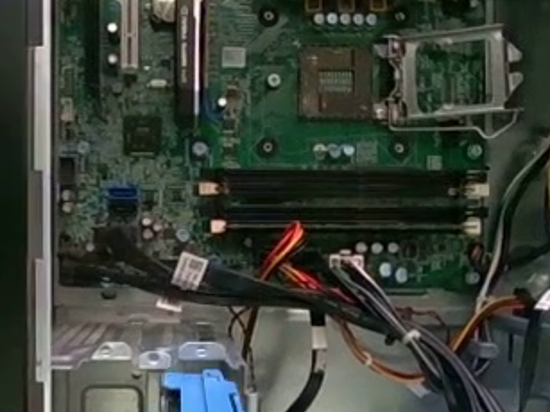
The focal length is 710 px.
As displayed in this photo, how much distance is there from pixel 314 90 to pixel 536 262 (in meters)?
0.17

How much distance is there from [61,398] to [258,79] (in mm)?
217

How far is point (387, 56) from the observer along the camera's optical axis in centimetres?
42.2

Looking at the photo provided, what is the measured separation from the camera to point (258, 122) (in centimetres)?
41.2

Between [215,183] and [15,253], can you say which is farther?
[215,183]

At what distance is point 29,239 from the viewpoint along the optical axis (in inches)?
9.59

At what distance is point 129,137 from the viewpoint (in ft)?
1.31

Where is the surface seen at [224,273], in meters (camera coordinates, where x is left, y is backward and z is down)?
(0.024, -0.333, 0.032)

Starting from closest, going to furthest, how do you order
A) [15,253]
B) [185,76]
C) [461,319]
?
[15,253] < [185,76] < [461,319]

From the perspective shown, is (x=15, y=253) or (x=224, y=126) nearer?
(x=15, y=253)

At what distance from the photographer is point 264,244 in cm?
40.5

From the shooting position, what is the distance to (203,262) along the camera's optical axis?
0.33 metres

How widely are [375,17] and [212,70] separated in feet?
0.32

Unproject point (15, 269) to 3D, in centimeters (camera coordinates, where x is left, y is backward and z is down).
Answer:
(9.1, -23.9, 2.2)

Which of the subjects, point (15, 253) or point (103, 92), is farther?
point (103, 92)

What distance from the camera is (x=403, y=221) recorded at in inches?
16.33

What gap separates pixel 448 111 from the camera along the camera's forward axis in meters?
0.41

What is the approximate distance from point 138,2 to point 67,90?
63 millimetres

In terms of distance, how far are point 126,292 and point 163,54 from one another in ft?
0.45

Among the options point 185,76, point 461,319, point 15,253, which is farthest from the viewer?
point 461,319

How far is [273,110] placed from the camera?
414 mm

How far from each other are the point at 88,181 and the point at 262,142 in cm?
10.1

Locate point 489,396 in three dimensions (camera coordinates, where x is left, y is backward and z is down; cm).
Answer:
(-10.0, -34.7, 9.0)
